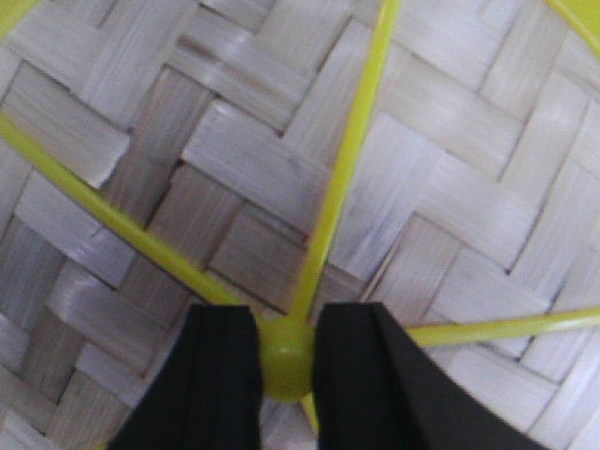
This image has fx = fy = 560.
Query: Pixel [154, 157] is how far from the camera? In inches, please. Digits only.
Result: 5
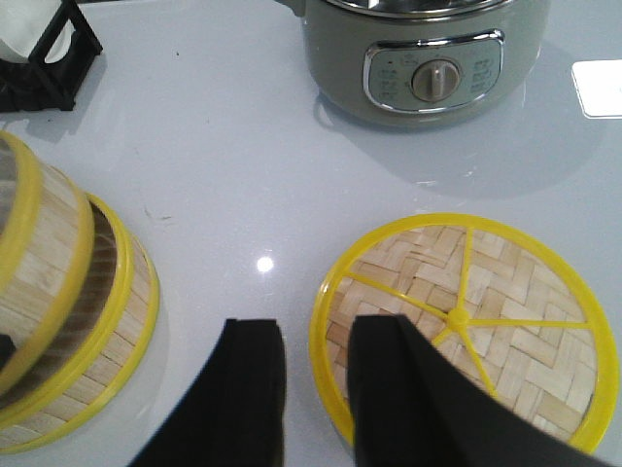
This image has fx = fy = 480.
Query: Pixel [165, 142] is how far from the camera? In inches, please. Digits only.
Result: 21
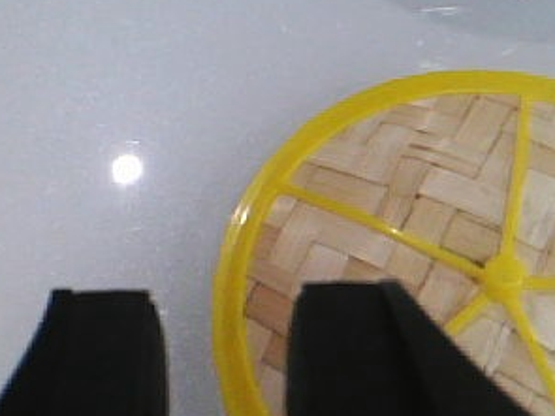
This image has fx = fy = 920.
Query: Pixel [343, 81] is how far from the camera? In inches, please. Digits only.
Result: 17
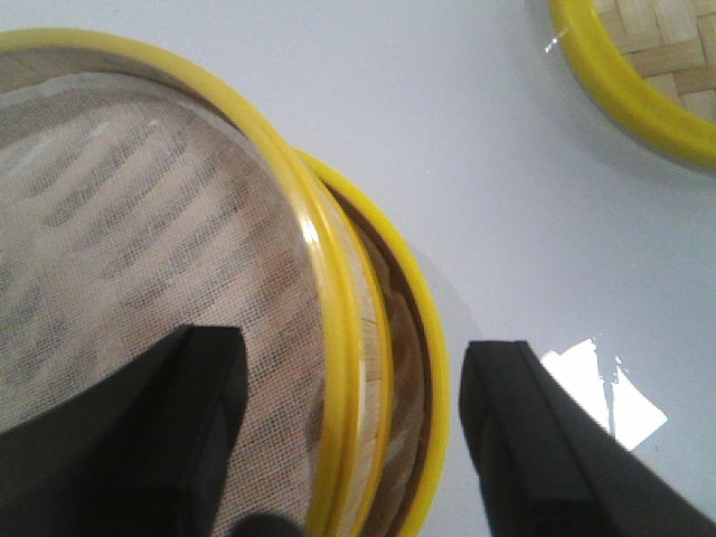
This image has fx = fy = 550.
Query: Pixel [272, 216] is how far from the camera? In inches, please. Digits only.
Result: 7
